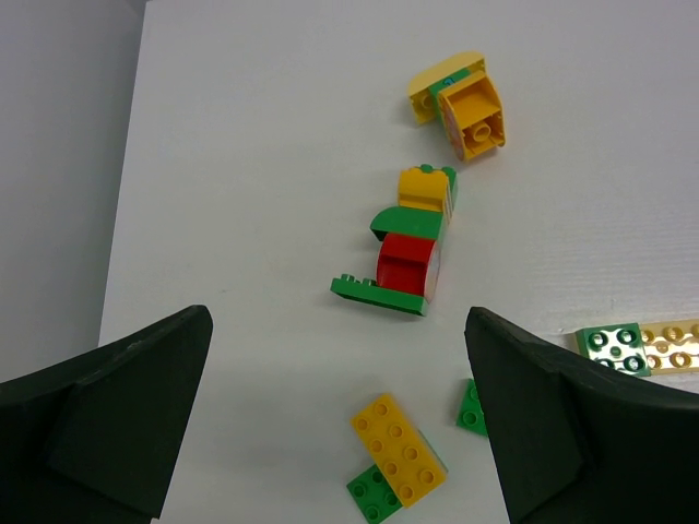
Query: Reading the photo as a north-up map, which of the yellow-orange lego at (x=411, y=468) or the green square brick at (x=615, y=346) would you reach first when walking in from its northern edge?
Result: the green square brick
Query: If the yellow-orange lego at (x=411, y=468) were spun around to face directly toward the green square brick at (x=615, y=346), which side of the picture would it be facing, right or left?
Result: right
Query: Trimming a strip off just one side edge, which side, right or left, would you crop to cut out the yellow-orange lego at (x=411, y=468) but keep the green square brick at (x=615, y=346)?
Result: left
